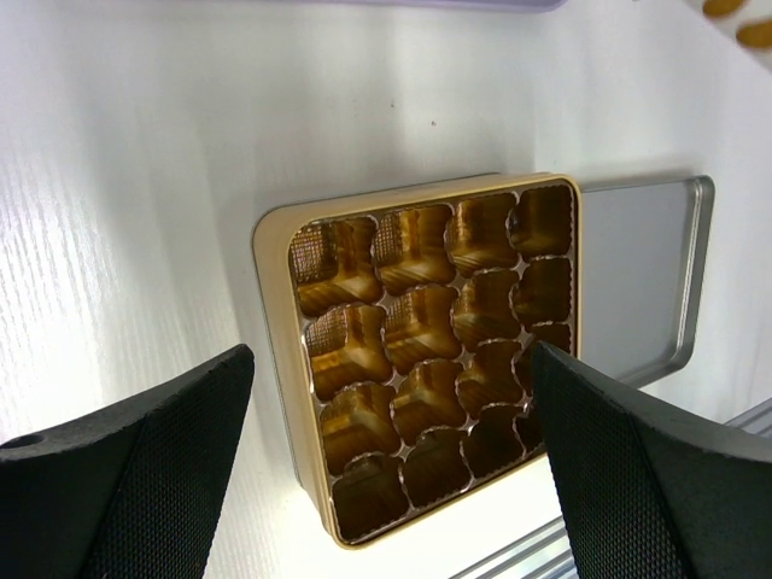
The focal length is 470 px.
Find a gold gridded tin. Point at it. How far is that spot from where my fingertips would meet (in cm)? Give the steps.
Where the fingertips would meet: at (387, 350), depth: about 14.9 cm
Gold gridded tin: at (422, 404), depth: about 27.8 cm
Ahead = object depth - fingertip depth = 27.8 - 14.9 = 12.9 cm
Right of the fingertips: about 1.9 cm
Down from the fingertips: about 4.8 cm
Distance = sqrt(ahead^2 + right^2 + down^2) = sqrt(12.9^2 + 1.9^2 + 4.8^2) = 13.9 cm
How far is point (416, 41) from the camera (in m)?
0.268
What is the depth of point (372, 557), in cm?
33.2
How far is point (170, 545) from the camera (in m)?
0.096
